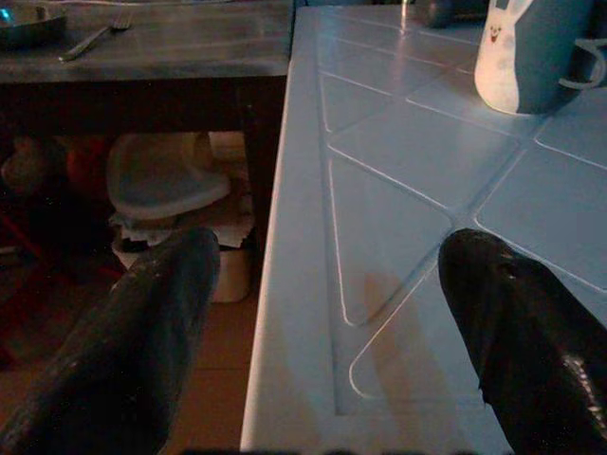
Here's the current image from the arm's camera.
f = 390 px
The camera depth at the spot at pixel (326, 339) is 14.2 cm.
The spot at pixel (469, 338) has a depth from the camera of 8.4 cm.
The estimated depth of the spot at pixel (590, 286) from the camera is 15.9 cm.
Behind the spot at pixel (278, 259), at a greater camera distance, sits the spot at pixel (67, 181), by 79.8 cm.
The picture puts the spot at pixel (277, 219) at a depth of 20.2 cm.
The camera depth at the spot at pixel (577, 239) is 18.2 cm.
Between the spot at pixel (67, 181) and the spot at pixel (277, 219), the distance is 98.1 cm.
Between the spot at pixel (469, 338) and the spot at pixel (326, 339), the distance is 6.6 cm.
